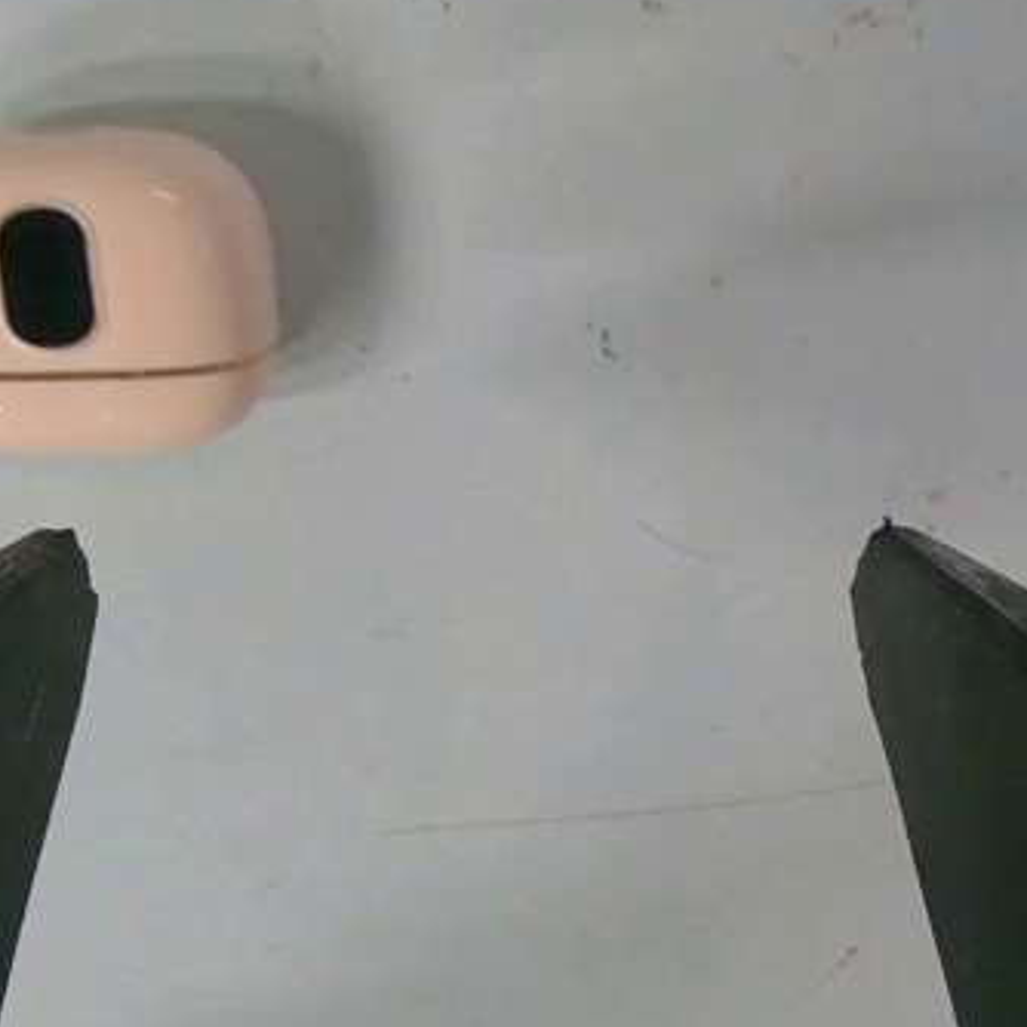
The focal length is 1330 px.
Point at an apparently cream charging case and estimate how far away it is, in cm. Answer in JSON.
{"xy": [69, 250], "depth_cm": 17.0}
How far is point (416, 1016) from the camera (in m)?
0.252
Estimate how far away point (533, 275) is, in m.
0.193
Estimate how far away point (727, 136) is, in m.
0.184
